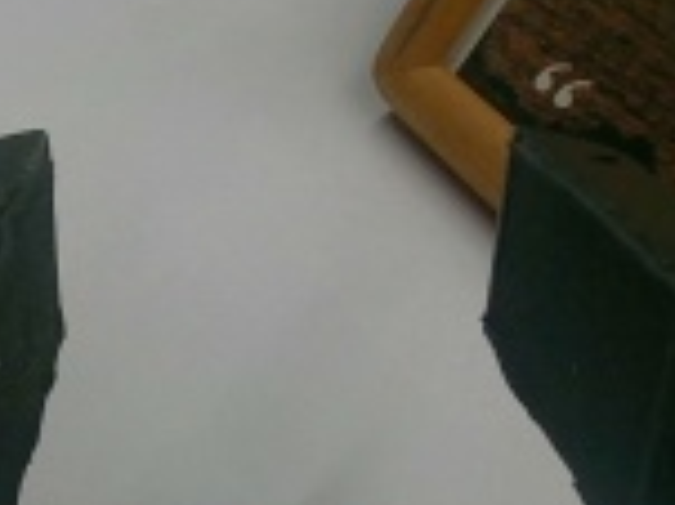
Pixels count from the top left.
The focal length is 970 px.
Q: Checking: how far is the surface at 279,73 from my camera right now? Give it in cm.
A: 23.5 cm.
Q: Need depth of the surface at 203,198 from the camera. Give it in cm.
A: 20.3 cm.
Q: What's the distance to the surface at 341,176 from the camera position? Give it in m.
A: 0.215 m.
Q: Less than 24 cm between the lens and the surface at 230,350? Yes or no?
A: Yes.
